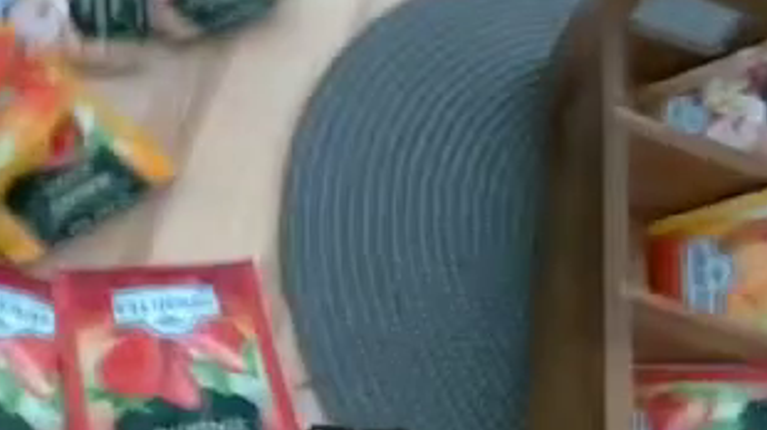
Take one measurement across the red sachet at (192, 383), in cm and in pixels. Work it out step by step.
Physical size: about 6.3 cm
Endpoints: (66, 393), (283, 376)
Size in the image = sqrt((283 - 66)^2 + (393 - 376)^2) = 218 px
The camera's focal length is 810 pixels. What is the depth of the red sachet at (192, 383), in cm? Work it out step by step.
Distance = focal length * physical size / size in the image = 810 * 6.3 / 218 = 23.4 cm
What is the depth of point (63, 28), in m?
0.298
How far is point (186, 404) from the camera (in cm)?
22.9
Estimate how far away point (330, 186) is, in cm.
29.1
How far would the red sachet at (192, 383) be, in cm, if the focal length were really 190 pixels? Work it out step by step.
Distance = focal length * physical size / size in the image = 190 * 6.3 / 218 = 5.5 cm
